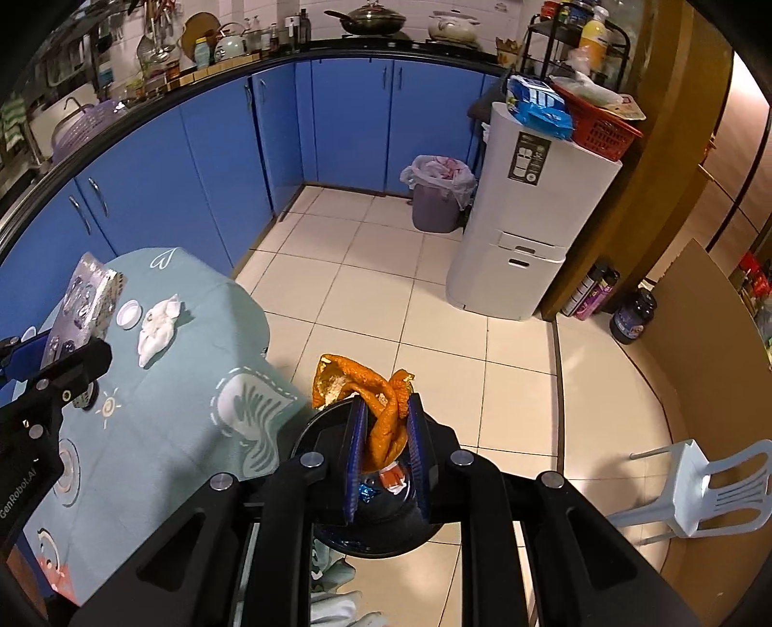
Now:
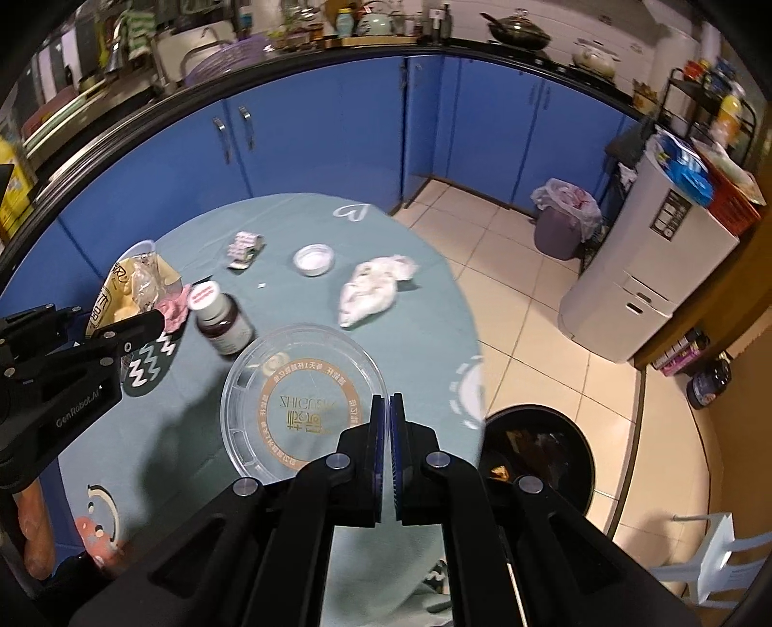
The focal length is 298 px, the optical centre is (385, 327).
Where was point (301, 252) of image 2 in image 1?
[121, 310]
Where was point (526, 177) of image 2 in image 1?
[393, 161]
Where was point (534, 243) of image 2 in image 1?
[413, 224]
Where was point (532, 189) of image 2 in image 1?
[400, 171]
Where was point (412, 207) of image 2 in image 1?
[286, 219]
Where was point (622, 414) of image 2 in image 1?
[538, 370]
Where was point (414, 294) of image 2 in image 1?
[189, 325]
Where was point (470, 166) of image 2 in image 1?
[338, 164]
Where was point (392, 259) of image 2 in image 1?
[168, 300]
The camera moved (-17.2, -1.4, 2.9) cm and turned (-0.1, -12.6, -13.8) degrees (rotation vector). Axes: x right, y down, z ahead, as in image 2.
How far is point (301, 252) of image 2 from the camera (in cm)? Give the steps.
In image 1: (121, 310)
Lens distortion: too large to triangulate
Depth ≈ 31.3 cm
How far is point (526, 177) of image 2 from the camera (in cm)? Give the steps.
In image 1: (393, 161)
Lens distortion: too large to triangulate
Depth ≈ 118.9 cm
